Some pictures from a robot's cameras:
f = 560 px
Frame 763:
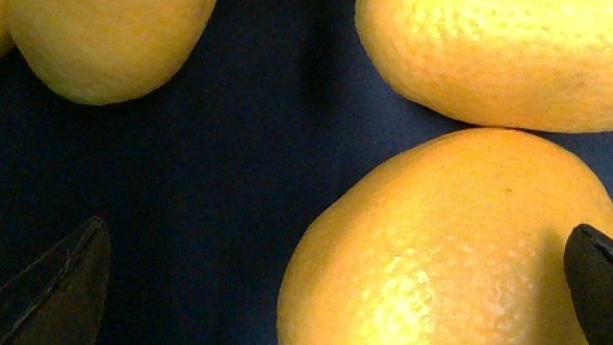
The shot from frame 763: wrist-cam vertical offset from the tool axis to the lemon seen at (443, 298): down by 0.6 cm
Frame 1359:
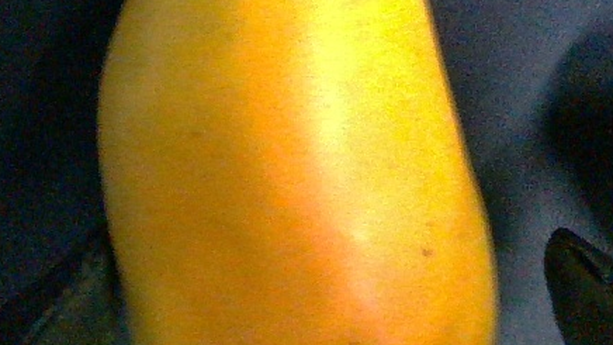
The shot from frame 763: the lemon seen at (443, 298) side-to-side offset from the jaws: right by 1.9 cm
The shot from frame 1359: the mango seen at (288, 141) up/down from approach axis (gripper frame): up by 3.2 cm
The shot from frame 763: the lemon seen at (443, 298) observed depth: 9.8 cm
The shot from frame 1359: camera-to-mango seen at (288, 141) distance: 7.0 cm
